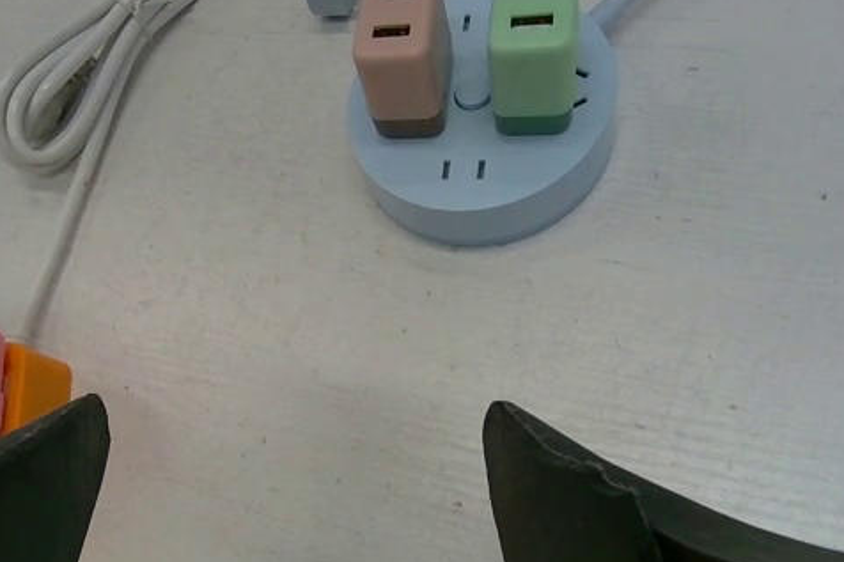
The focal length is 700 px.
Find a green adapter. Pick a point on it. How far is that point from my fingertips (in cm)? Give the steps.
Where the fingertips would meet: at (293, 417), depth ≈ 14.9 cm
Green adapter: at (532, 27), depth ≈ 20.9 cm
Forward = object depth - fingertip depth = 20.9 - 14.9 = 6.0 cm
Right of the fingertips ≈ 7.0 cm
Down from the fingertips ≈ -11.1 cm
Total distance = sqrt(forward^2 + right^2 + down^2) = sqrt(6.0^2 + 7.0^2 + (-11.1)^2) = 14.4 cm
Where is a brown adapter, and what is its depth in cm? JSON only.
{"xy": [403, 45], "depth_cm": 22.1}
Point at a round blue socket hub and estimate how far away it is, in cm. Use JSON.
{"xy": [470, 187], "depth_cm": 24.9}
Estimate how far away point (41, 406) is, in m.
0.295
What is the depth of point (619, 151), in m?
0.265
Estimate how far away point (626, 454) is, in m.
0.230
